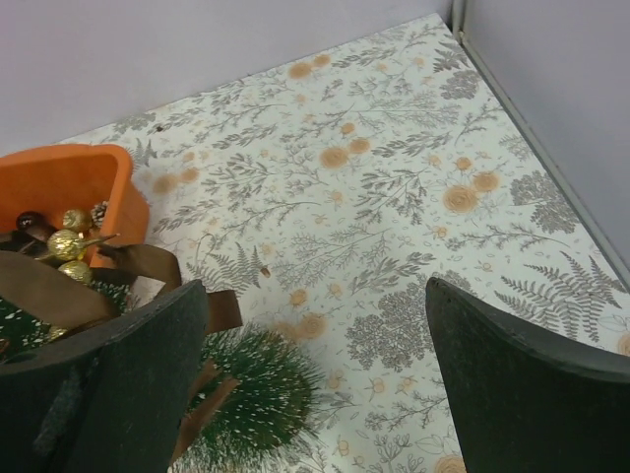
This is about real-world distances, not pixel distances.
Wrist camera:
Tell me the distance between point (414, 16) and point (343, 113).
Answer: 0.234 m
What depth does the camera see point (503, 266) at?
Answer: 0.431 m
How far does the camera sit from point (414, 16)?
Answer: 0.648 m
